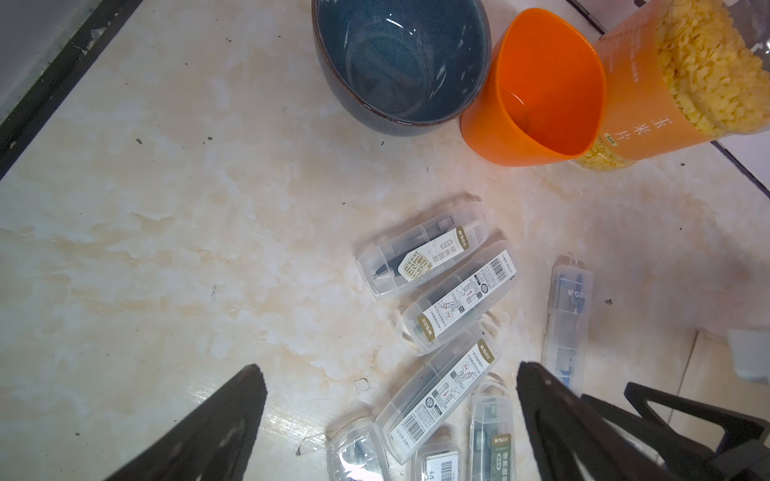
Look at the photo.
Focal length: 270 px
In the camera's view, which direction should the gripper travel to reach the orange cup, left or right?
Right
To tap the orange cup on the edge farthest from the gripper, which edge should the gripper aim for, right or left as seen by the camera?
Right
